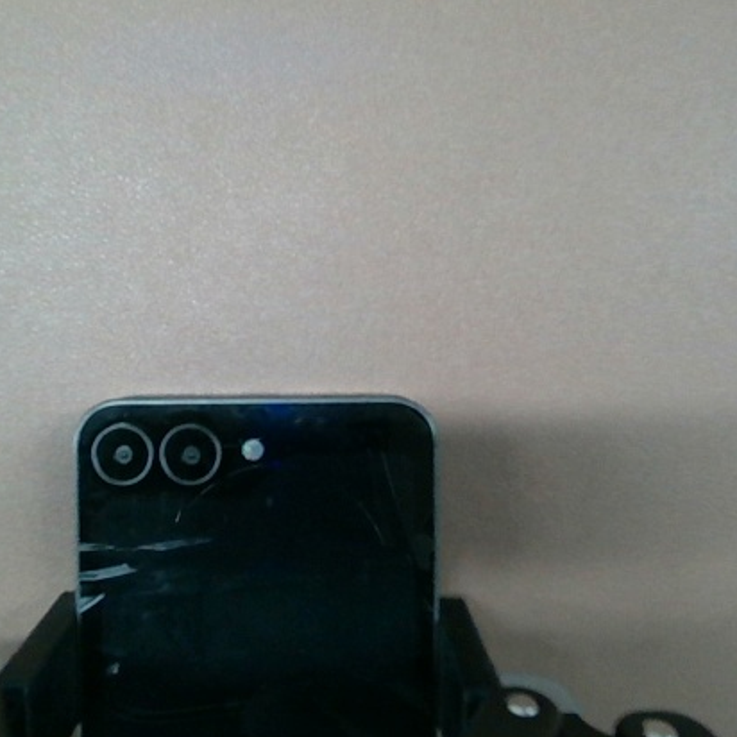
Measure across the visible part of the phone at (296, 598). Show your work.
Physical span ~ 7.3 cm
Opposite edges: (77, 598), (435, 598)
Span in pixels = 435 - 77 = 358 px
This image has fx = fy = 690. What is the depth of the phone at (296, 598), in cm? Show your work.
Distance = focal length * physical span / span in pixels = 690 * 7.3 / 358 = 14.1 cm
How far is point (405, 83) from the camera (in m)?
0.150
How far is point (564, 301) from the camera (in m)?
0.151
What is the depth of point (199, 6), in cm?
15.0
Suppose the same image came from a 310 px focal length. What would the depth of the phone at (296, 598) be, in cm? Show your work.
Distance = focal length * physical span / span in pixels = 310 * 7.3 / 358 = 6.3 cm
